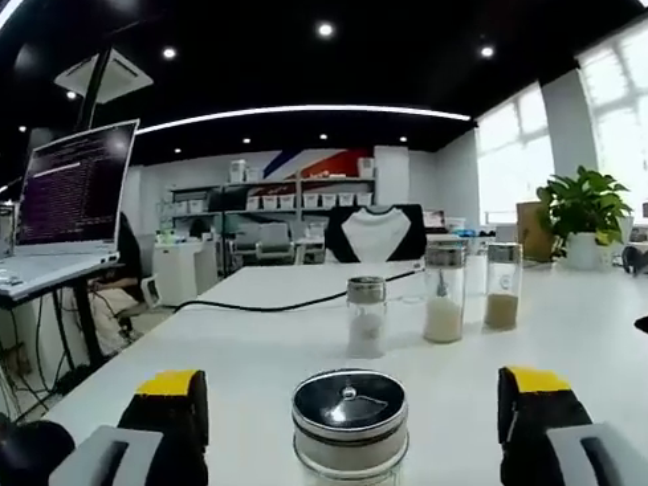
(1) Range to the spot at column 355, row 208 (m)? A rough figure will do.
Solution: 1.35
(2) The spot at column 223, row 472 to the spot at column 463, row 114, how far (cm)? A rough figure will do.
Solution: 476
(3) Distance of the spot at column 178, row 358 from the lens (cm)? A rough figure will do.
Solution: 29
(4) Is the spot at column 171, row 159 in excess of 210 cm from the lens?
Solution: Yes.
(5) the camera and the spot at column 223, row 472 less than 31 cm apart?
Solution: Yes.
